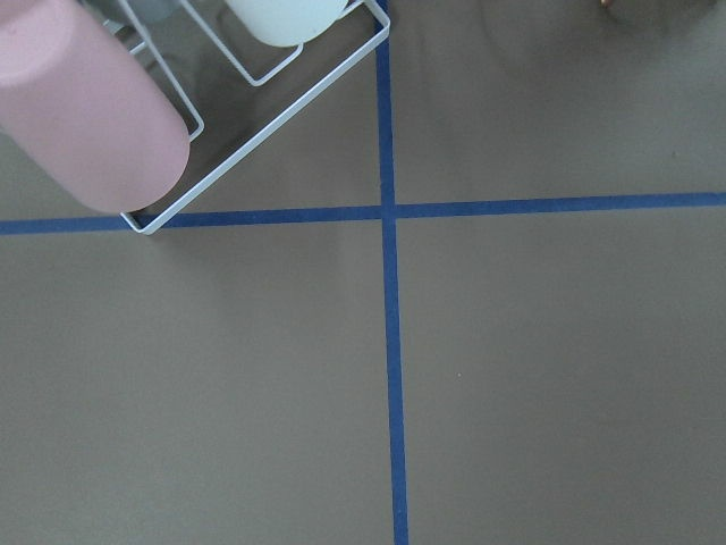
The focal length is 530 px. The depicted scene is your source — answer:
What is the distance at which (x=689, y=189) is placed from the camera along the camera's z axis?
37.3cm

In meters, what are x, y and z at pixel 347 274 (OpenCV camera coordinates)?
(-0.011, -0.001, 0.370)

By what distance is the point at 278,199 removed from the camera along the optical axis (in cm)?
37.3

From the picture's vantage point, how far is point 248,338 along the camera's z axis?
1.207 feet

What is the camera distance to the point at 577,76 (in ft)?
1.23

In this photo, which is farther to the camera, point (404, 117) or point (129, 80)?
point (404, 117)

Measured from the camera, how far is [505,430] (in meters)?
0.36

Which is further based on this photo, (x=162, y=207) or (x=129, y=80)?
(x=162, y=207)

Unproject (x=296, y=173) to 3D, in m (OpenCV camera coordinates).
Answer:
(-0.047, -0.073, 0.373)

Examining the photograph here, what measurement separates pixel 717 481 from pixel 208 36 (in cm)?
47.5

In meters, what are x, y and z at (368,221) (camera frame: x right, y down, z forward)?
(0.003, -0.038, 0.372)

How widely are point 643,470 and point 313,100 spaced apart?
0.35 metres

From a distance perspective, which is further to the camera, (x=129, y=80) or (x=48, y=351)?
(x=48, y=351)

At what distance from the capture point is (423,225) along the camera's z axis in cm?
37.2

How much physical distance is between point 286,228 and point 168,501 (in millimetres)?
205

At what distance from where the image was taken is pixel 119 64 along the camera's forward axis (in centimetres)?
24.7

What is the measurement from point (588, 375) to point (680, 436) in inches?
3.01

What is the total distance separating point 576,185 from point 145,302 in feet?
1.03

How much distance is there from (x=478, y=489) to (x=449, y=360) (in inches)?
3.56

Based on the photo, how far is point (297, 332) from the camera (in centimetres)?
36.8

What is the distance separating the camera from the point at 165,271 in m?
0.37
